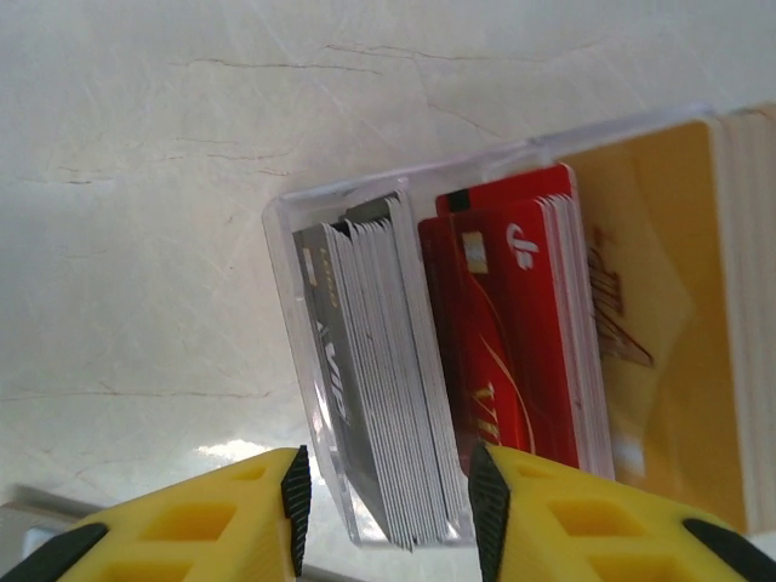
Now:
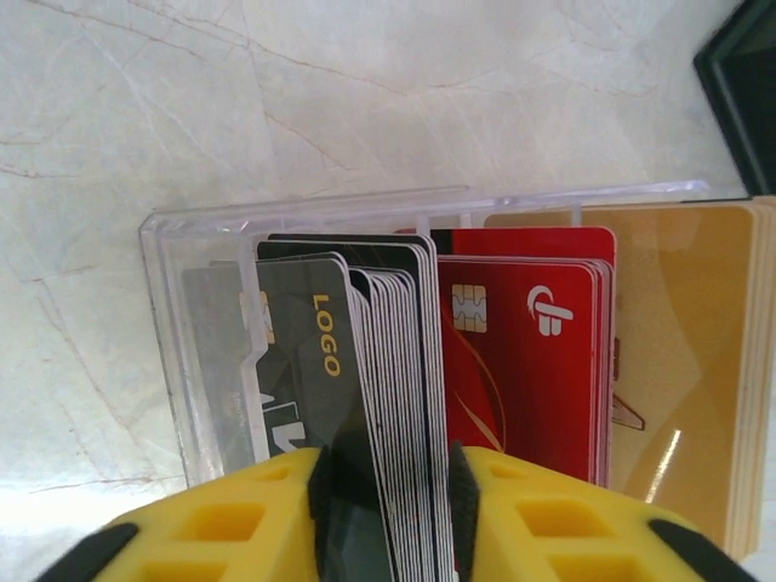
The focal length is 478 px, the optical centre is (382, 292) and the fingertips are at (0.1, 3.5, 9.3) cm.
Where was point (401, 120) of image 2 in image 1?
[546, 84]
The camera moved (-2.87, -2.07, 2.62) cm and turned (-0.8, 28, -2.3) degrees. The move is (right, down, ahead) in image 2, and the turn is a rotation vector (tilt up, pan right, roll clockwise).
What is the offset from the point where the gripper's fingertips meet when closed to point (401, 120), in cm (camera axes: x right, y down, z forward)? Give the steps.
Match in image 1: (546, 84)
Lens distortion: small
With the camera's turn undone = (546, 84) rotated by (0.8, -28, 2.3) degrees = (314, 88)
Parallax in x = 314 - 401 = -87 px
Pixels from centre = 314 - 382 = -68 px
Depth = (focal length · move right - pixels from centre · move ahead) / parallax = (478 · (-2.87) - (-68) · 2.62) / (-87) = (-1371.86 - (-178.16)) / (-87) = -1193.7 / (-87) = 13.7 cm
Right of the camera = (x - centre x) · depth / focal length = (401 - 382) · 13.7 / 478 = 0.5 cm
Down from the camera = (y - centre y) · depth / focal length = (120 - 292) · 13.7 / 478 = -4.9 cm
From the fingertips = (right, down, depth) - fingertips = (0.5, -4.9, 13.7) - (0.1, 3.5, 9.3) = (0.4, -8.4, 4.4) cm
Between the fingers? no
